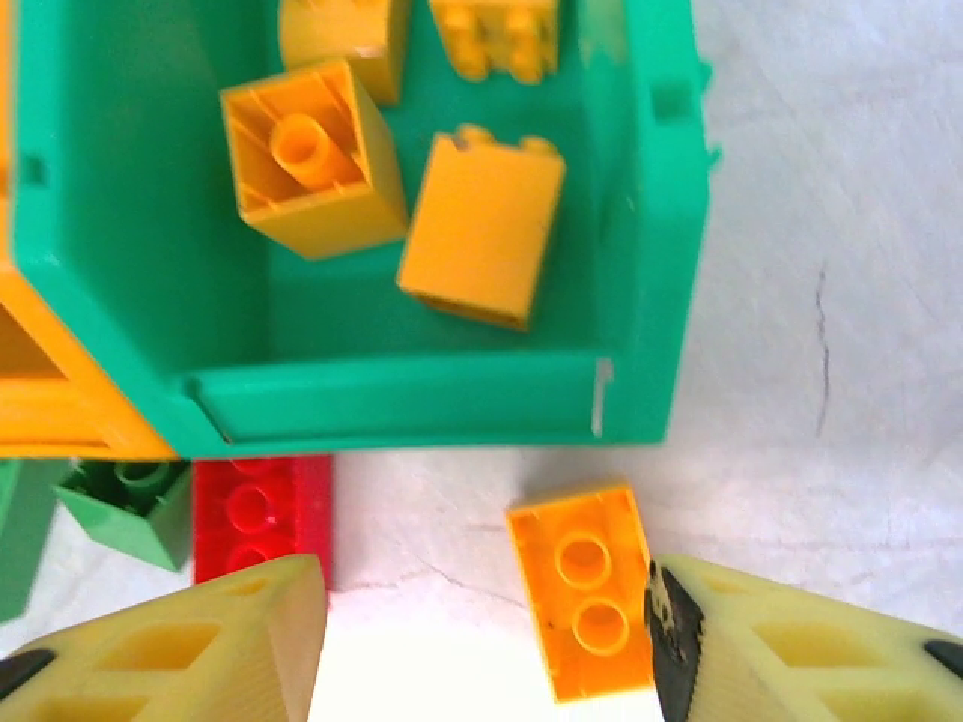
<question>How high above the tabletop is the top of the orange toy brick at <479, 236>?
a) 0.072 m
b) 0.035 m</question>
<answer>b</answer>
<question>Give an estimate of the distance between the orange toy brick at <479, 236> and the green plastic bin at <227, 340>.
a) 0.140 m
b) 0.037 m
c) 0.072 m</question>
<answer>c</answer>
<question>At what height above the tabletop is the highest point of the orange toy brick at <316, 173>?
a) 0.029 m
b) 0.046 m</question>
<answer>b</answer>
